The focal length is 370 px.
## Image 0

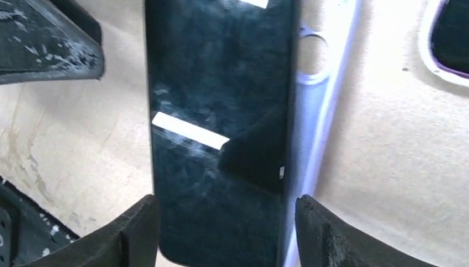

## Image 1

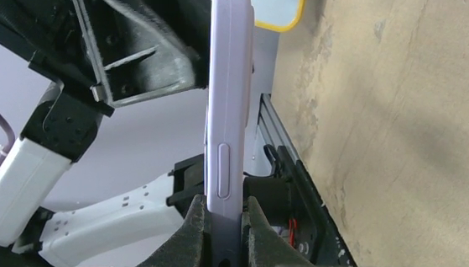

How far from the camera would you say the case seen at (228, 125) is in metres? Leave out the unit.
0.113
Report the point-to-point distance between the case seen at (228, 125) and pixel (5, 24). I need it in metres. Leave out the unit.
0.256
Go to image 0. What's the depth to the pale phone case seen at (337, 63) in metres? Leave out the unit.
0.155
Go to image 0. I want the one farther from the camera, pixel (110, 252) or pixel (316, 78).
pixel (316, 78)
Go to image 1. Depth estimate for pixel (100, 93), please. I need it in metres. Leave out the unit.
0.231
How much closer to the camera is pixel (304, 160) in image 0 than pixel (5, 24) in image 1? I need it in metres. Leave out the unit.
0.116
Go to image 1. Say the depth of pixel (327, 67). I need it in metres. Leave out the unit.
0.398
